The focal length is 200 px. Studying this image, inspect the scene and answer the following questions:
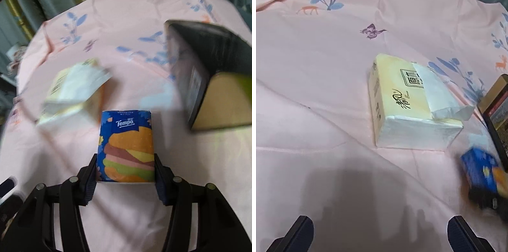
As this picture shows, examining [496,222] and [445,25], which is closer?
[496,222]

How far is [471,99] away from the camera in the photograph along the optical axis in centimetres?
36.3

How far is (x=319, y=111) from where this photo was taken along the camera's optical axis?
221mm

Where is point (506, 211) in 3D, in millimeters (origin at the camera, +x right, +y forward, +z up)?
(98, 122, -62)

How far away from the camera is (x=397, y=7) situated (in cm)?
50.0

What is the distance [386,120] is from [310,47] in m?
0.221

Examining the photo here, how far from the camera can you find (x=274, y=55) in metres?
0.268

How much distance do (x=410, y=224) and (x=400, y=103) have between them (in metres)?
0.115

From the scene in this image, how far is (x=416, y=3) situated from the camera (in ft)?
1.656

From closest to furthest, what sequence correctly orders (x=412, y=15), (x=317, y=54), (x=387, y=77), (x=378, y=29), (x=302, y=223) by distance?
(x=302, y=223), (x=387, y=77), (x=317, y=54), (x=378, y=29), (x=412, y=15)

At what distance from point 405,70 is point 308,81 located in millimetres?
126

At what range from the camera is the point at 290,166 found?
163 millimetres

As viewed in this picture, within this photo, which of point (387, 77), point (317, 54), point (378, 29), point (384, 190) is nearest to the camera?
point (384, 190)

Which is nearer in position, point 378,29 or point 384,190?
point 384,190

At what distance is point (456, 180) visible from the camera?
0.698ft

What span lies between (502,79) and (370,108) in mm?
230

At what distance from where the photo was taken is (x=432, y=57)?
0.431m

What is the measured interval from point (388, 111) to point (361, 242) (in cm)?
11.9

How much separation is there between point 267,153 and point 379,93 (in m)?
0.129

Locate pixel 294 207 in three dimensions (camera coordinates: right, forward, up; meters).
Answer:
(-0.072, 0.141, -0.063)

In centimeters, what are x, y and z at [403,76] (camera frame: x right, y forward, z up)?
(2.4, 22.2, 5.7)

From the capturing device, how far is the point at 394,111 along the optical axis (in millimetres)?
187

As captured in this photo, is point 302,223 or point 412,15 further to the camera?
point 412,15
